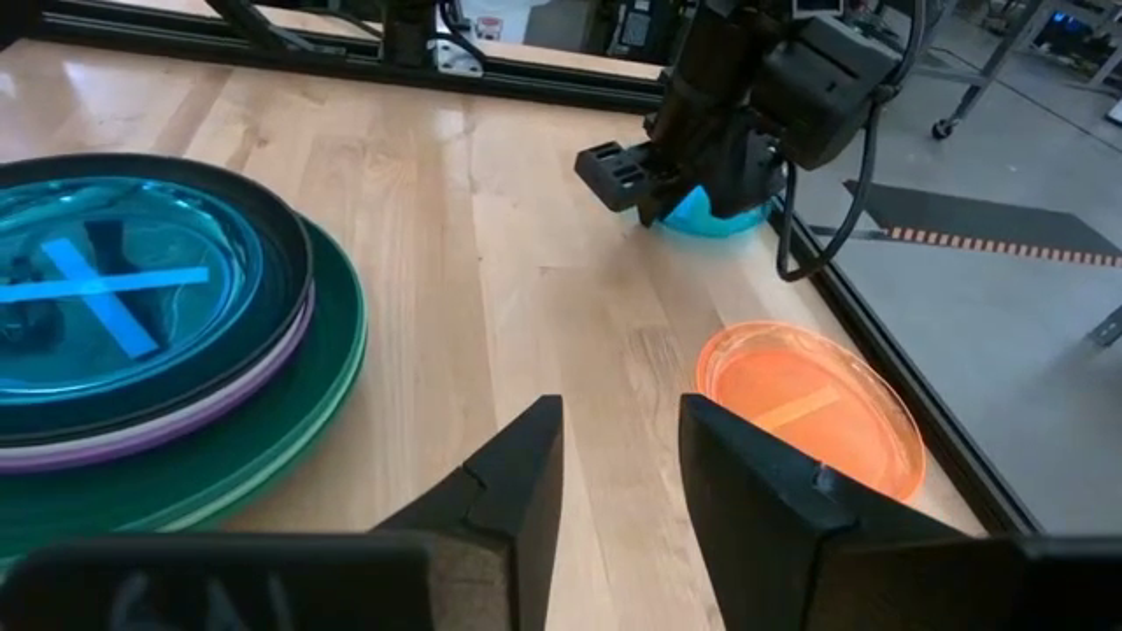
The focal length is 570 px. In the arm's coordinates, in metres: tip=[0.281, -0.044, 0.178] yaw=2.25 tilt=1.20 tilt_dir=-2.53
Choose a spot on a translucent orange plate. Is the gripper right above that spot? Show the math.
Translucent orange plate: pixel (781, 375)
Where the gripper would land: below the picture
Gap right in the picture: about 0.186 m
Gap up in the picture: about 0.213 m
Picture right, in the arm's axes = (cos(yaw), sin(yaw)) = (cos(2.25), sin(2.25)) = (-0.628, 0.778)
Picture up, in the arm's axes = (-sin(yaw), cos(yaw)) = (-0.778, -0.628)
Move = gap right * picture right + gap up * picture up = 0.186 * (-0.628, 0.778) + 0.213 * (-0.778, -0.628) = (-0.283, 0.011) m
Target = tip + move = (0.281, -0.044) + (-0.283, 0.011) = (-0.002, -0.033) m
Length of the move = sqrt((-0.283)^2 + 0.011^2) = 0.283 m
Lined up (within 0.02 m)? 0.283 >= 0.02, so no
